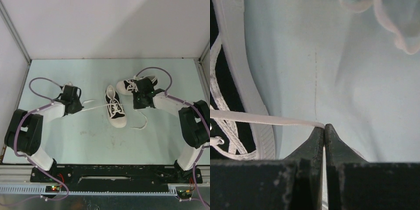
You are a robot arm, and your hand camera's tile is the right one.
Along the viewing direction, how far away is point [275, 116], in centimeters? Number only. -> 19.4
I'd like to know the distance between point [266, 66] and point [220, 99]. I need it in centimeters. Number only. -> 5.7
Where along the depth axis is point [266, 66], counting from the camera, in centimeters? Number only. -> 18.0
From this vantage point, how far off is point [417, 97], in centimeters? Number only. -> 15.6
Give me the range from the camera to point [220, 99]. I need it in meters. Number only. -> 0.139
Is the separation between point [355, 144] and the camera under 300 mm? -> yes
